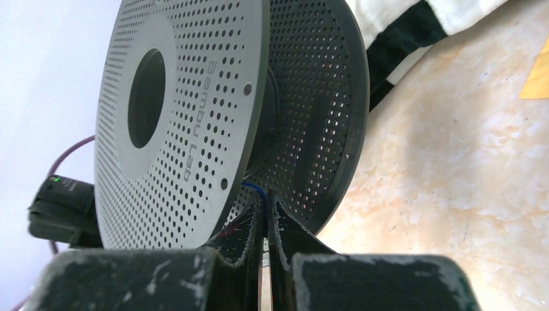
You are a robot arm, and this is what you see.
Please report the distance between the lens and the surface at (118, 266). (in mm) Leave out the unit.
32
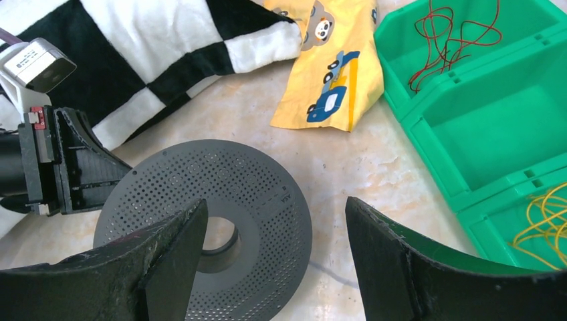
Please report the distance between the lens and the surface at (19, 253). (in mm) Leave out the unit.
503
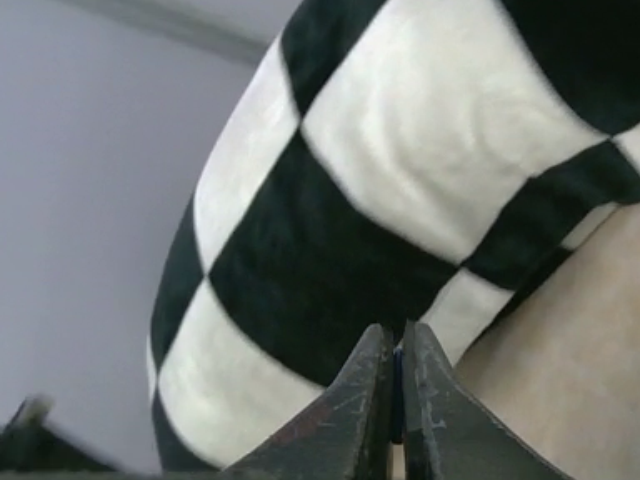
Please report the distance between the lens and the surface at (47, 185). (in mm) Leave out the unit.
863
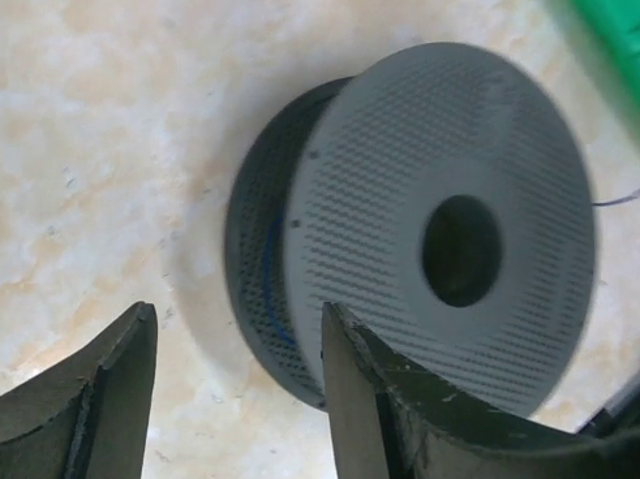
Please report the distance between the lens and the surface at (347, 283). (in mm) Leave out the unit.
247
